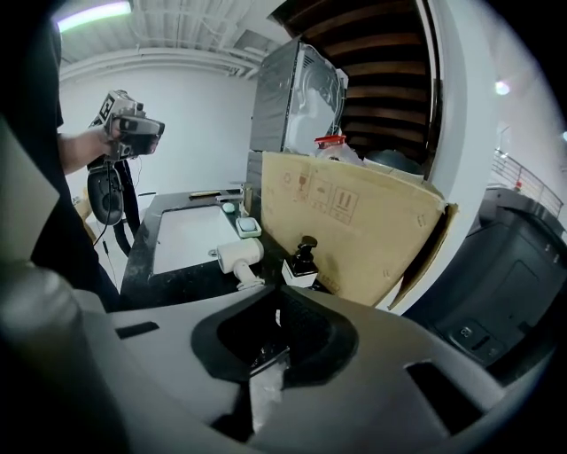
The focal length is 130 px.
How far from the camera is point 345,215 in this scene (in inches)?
10.53

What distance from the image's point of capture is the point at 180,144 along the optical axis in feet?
5.371

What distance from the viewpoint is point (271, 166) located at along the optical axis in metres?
0.434

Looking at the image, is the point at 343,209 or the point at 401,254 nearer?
the point at 401,254

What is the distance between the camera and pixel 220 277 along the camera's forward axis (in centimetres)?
31.9

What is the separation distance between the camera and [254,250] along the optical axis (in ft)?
1.165

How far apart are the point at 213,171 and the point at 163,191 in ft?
3.033

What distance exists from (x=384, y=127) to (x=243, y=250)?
2.233 metres

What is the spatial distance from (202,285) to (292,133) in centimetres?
86.7

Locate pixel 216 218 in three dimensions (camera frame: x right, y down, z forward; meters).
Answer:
(-0.315, -0.024, 0.620)

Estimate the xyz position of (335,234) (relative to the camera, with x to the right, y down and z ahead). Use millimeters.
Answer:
(128, 26, 301)

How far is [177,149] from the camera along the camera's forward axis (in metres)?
1.648

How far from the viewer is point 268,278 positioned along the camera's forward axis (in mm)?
356

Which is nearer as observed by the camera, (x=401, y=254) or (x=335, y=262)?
(x=401, y=254)

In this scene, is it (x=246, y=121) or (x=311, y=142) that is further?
(x=246, y=121)

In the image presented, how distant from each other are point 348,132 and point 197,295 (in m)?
2.686

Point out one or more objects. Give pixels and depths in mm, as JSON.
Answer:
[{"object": "hair dryer", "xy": [232, 253], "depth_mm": 321}]

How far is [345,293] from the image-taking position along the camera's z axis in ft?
1.022
